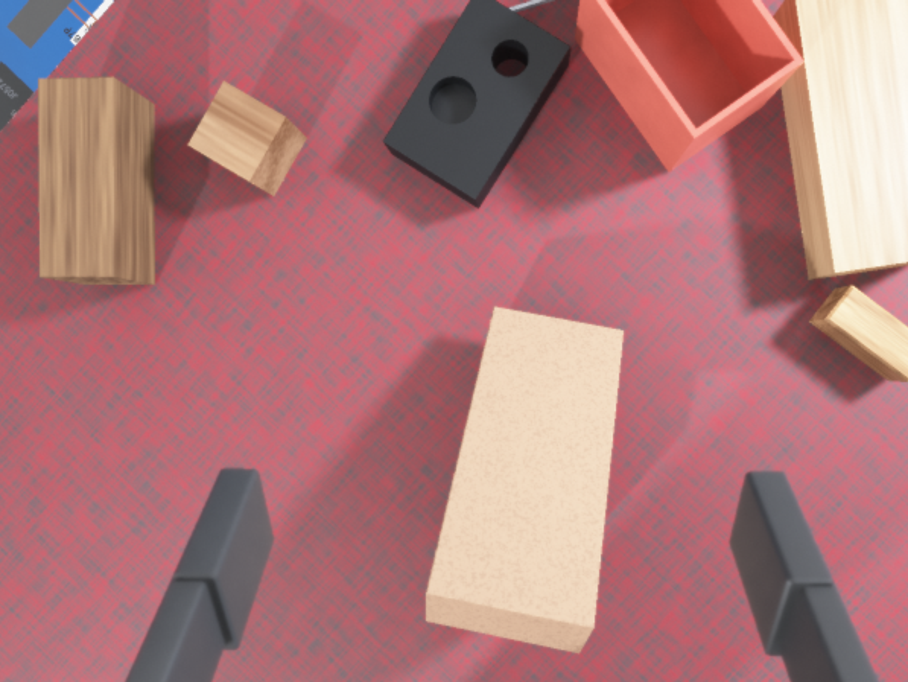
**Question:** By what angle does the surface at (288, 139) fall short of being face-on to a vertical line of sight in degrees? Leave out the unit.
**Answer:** 90

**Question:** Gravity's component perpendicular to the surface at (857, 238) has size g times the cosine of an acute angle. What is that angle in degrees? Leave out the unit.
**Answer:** 0

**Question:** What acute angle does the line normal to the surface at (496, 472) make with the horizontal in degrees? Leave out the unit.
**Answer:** 52

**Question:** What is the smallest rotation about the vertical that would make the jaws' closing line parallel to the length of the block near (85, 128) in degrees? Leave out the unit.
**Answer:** 90

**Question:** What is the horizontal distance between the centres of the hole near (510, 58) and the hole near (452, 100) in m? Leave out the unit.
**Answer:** 0.037

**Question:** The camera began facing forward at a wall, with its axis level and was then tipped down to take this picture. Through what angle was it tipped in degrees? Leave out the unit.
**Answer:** 84

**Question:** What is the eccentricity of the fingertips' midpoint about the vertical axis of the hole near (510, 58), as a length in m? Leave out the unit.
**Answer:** 0.187

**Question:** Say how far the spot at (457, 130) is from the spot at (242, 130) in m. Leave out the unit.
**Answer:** 0.113

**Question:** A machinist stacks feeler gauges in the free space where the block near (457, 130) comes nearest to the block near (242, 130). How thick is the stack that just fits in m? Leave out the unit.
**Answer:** 0.050

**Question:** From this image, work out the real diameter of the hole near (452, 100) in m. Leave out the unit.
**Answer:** 0.025

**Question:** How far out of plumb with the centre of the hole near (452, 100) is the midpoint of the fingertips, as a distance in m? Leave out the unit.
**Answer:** 0.170

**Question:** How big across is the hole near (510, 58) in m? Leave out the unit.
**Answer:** 0.020

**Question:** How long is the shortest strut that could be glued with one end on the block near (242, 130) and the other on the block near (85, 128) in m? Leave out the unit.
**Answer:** 0.037

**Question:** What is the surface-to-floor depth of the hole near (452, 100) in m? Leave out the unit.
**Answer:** 0.011

